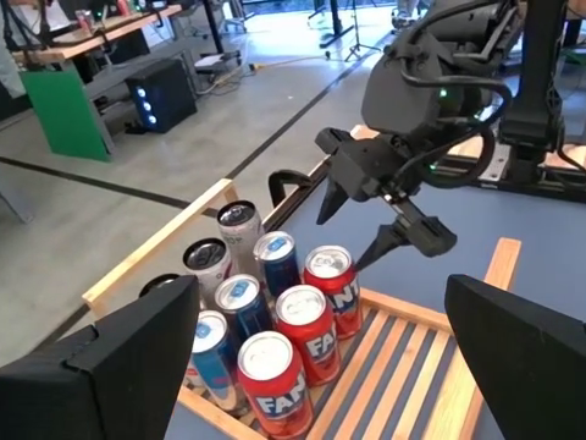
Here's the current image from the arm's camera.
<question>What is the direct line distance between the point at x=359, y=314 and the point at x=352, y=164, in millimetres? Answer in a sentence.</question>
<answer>The distance separating the point at x=359, y=314 and the point at x=352, y=164 is roughly 227 millimeters.</answer>
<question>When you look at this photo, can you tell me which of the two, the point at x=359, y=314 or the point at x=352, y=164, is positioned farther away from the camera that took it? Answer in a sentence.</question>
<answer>As for the point at x=359, y=314 and the point at x=352, y=164, the farther away is the point at x=359, y=314.</answer>
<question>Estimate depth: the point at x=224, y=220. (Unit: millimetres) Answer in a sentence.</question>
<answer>The point at x=224, y=220 appears at a camera distance of 498 millimeters.</answer>
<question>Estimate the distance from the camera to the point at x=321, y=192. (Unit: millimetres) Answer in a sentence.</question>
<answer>The camera sees the point at x=321, y=192 at a depth of 861 millimeters.</answer>
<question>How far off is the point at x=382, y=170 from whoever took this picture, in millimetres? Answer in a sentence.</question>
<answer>From the lens, the point at x=382, y=170 is about 368 millimeters away.</answer>
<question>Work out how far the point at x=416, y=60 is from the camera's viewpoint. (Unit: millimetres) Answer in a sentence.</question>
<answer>The depth of the point at x=416, y=60 is 321 millimeters.</answer>
